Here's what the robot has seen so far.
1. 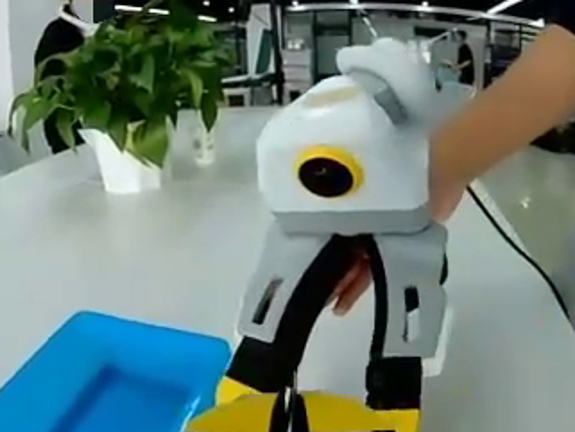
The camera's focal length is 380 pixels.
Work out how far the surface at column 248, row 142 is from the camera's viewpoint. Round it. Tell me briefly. 100 cm or so.
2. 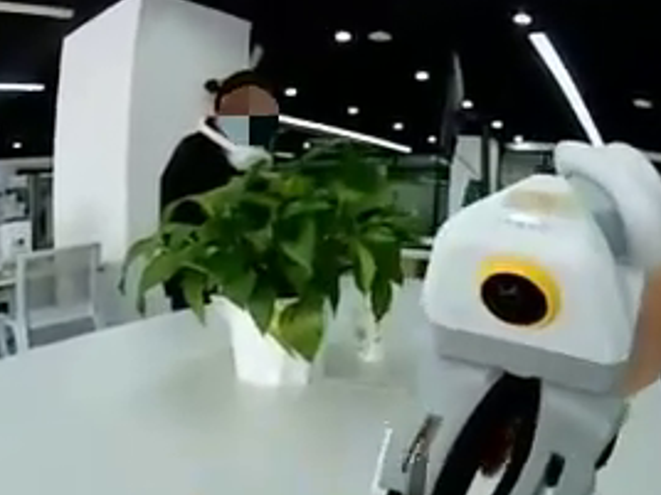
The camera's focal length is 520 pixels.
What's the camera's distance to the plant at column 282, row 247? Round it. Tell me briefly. It's about 61 cm away.
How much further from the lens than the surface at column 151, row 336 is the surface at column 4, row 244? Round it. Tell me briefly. About 196 cm.
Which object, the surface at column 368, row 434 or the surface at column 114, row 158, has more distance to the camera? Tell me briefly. The surface at column 114, row 158, by depth.
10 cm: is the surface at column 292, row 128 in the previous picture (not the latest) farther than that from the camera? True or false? true
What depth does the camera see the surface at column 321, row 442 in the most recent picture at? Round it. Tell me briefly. I'd say 53 cm.
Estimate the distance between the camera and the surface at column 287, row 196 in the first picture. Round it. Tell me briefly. Somewhere near 17 cm.
